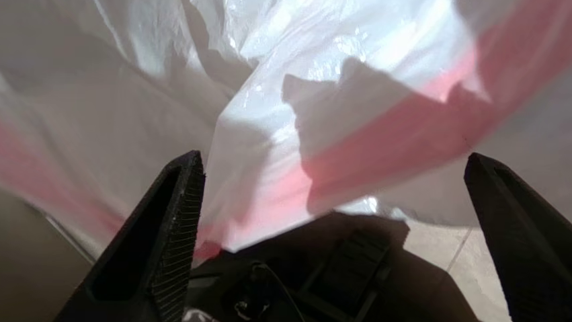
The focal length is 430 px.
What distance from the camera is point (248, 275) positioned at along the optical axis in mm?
475

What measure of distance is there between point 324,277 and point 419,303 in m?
0.192

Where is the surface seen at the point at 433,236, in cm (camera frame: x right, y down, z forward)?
(19.2, 9.8, 55.4)

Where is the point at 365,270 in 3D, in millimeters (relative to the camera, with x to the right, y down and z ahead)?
(96, 132, 519)

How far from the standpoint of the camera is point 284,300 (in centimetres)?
46.0

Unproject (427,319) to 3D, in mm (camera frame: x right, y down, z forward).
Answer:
(204, 229, 609)

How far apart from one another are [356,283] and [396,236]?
113mm

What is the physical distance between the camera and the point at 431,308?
610mm

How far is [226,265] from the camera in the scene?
0.513 m

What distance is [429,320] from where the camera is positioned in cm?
61.0

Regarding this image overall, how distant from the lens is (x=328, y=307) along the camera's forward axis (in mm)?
482

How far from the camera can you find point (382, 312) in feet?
1.813

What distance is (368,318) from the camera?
515 mm

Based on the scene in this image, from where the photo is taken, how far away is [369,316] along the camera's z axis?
52.1 centimetres
